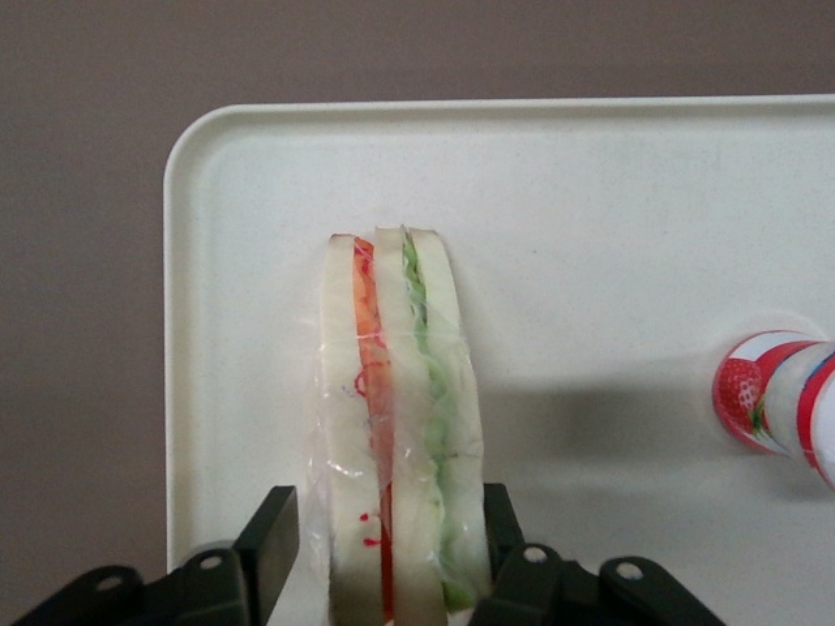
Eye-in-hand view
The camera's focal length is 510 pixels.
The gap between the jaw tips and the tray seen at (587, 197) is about 14.1 cm.
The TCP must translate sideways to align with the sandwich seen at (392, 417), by 0.4 cm to the right.
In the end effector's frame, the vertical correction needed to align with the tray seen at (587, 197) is 9.5 cm up.
